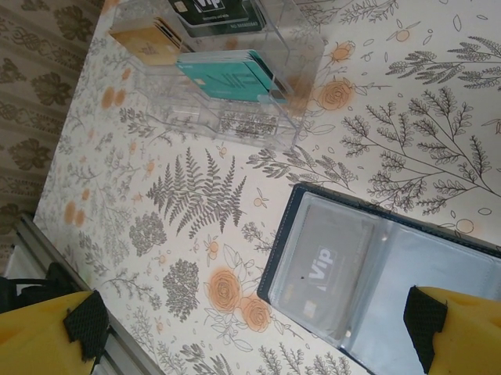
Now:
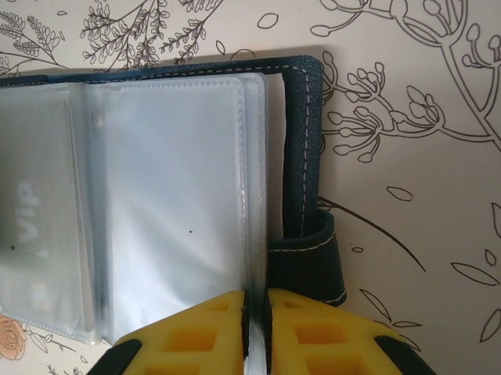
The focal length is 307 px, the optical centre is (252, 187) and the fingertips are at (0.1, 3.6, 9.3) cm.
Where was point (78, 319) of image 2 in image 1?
[333, 330]
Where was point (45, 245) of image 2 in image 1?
[326, 285]
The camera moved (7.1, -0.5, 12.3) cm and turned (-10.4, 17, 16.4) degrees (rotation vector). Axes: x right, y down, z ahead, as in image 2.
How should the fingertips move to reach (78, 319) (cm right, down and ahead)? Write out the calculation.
In image 1: (333, 330)
Lens distortion: small
Without the rotation = (333, 330) rotated by (10.4, -17, -16.4) degrees = (265, 249)
Disparity in x = 265 − 78 = 187 px
Pixels from centre = 265 − 252 = 13 px
Depth = (focal length × move right − pixels from centre × move ahead) ÷ disparity = (307 × 7.1 − 13 × 12.3) ÷ 187 = (2179.7 − 159.9) ÷ 187 = 2019.8 ÷ 187 = 10.8 cm
Right of the camera = (x − centre x) × depth ÷ focal length = (78 − 252) × 10.8 ÷ 307 = -6.1 cm
Down from the camera = (y − centre y) × depth ÷ focal length = (319 − 187) × 10.8 ÷ 307 = 4.6 cm
Offset = (right, down, depth) − fingertips = (-6.1, 4.6, 10.8) − (0.1, 3.6, 9.3) = (-6.2, 1.0, 1.5) cm
Would closing now pinch that exact spot? no
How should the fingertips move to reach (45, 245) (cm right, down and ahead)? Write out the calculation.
In image 1: (326, 285)
Lens distortion: small
Without the rotation = (326, 285) rotated by (10.4, -17, -16.4) degrees = (249, 214)
Disparity in x = 249 − 45 = 204 px
Pixels from centre = 249 − 252 = -3 px
Depth = (focal length × move right − pixels from centre × move ahead) ÷ disparity = (307 × 7.1 − (-3) × 12.3) ÷ 204 = (2179.7 − (-36.9)) ÷ 204 = 2216.6 ÷ 204 = 10.9 cm
Right of the camera ≈ -7.5 cm
Down from the camera ≈ 2.1 cm
Offset = (right, down, depth) − fingertips = (-7.5, 2.1, 10.9) − (0.1, 3.6, 9.3) = (-7.6, -1.5, 1.6) cm
Would closing now pinch that exact spot? no
